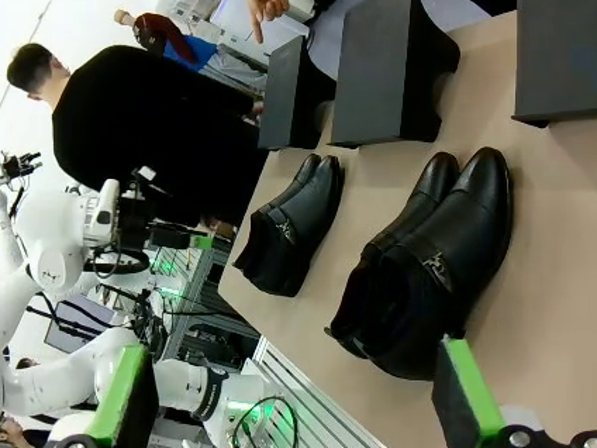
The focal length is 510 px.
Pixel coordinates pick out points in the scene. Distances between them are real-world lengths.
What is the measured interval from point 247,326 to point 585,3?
2.116 meters

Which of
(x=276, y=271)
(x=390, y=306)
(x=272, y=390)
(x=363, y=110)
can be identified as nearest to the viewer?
(x=390, y=306)

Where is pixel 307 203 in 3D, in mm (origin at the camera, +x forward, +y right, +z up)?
(889, 16, 36)

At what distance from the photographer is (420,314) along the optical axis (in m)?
0.497

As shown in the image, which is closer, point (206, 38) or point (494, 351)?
point (494, 351)

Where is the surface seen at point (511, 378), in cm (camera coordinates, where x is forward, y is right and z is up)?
(44.8, 20.6, -14.8)

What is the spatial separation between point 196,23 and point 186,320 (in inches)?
155.31

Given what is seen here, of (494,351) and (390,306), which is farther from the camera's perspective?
(390,306)

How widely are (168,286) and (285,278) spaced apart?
1658mm

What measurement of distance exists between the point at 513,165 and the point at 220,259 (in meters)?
1.820

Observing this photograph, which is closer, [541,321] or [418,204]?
[541,321]

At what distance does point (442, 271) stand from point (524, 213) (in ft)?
0.368

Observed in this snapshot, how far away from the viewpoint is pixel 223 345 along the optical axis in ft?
9.116

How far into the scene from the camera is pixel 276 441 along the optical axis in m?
1.048

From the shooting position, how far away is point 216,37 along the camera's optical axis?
4997 mm

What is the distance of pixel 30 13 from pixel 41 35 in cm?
29.2

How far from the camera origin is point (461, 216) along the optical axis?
1.707ft

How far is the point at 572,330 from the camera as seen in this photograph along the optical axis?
16.05 inches

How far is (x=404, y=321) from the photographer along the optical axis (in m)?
0.503

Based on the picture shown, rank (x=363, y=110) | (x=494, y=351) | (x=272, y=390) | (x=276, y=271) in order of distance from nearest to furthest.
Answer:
(x=494, y=351), (x=363, y=110), (x=276, y=271), (x=272, y=390)

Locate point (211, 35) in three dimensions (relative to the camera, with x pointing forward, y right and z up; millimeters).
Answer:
(4999, -889, 1948)

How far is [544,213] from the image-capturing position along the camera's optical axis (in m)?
0.484

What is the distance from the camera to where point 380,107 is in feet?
2.376
